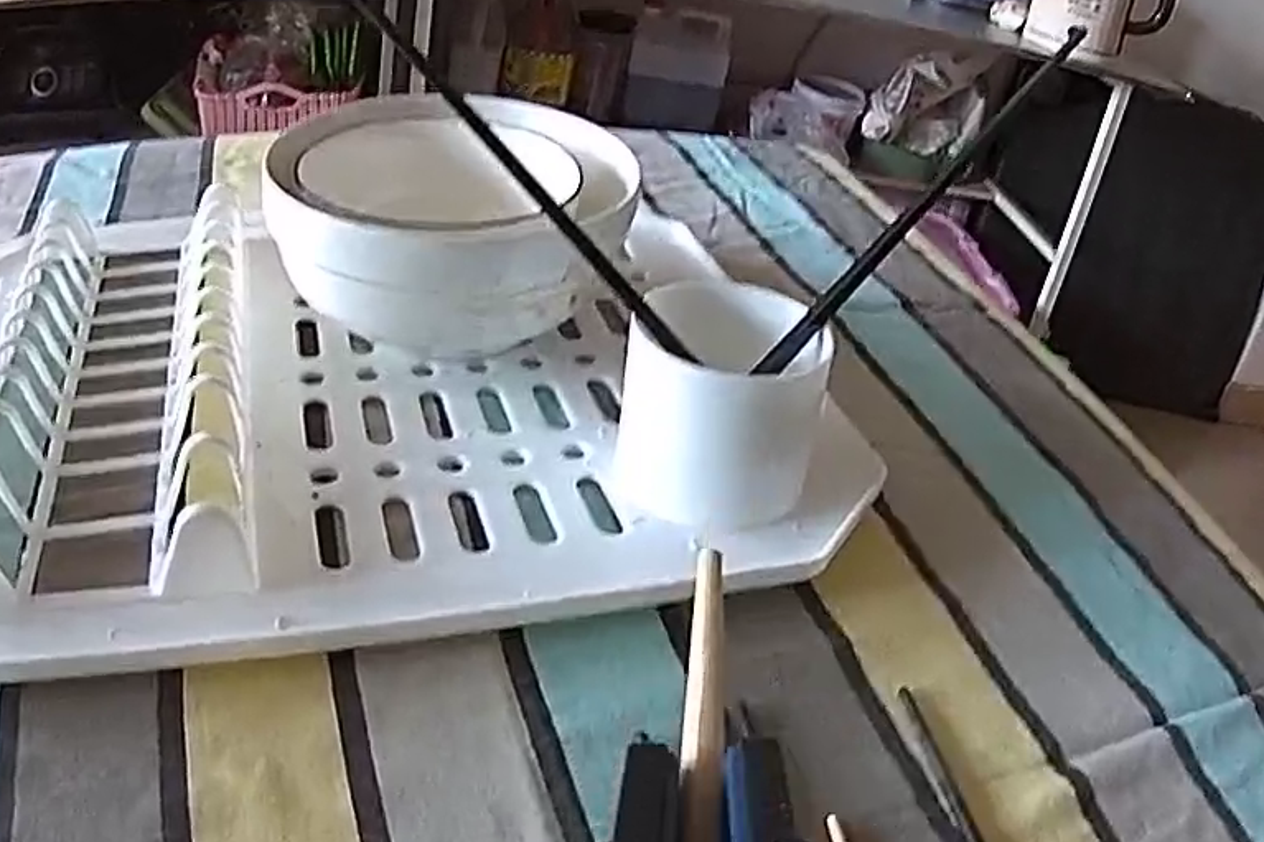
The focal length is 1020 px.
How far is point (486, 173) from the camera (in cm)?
41.7
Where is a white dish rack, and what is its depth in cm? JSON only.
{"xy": [111, 450], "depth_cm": 32.2}
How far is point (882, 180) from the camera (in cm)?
166.6
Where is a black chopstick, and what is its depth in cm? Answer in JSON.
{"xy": [824, 308], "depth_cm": 33.7}
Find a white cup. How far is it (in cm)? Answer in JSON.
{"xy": [714, 442], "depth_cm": 32.0}
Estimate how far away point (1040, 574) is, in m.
0.38
